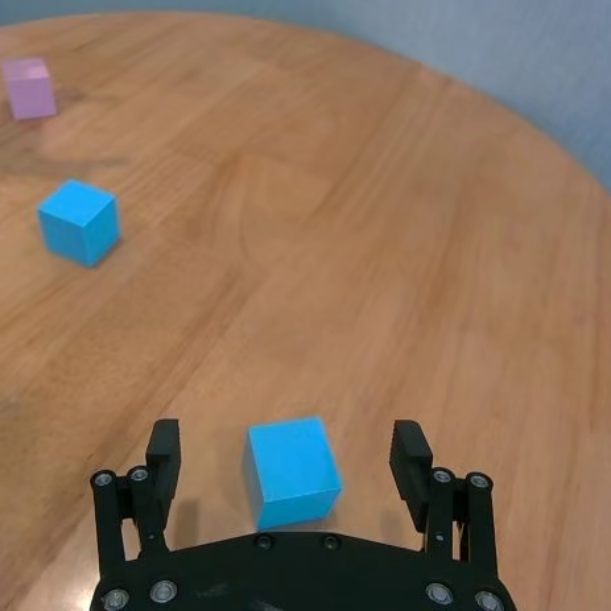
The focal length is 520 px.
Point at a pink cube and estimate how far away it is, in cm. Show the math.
Position in the image: (28, 75)
Opposite edges: (24, 60), (34, 117)
Size in the image = √((34 − 24)² + (117 − 60)²) = 58 px
Actual size ≈ 4.0 cm
Distance from the camera = focal length × actual size / size in the image = 520 × 4.0 / 58 = 35.9 cm
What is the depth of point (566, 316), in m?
0.302
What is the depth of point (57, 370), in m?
0.244
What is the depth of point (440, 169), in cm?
39.3
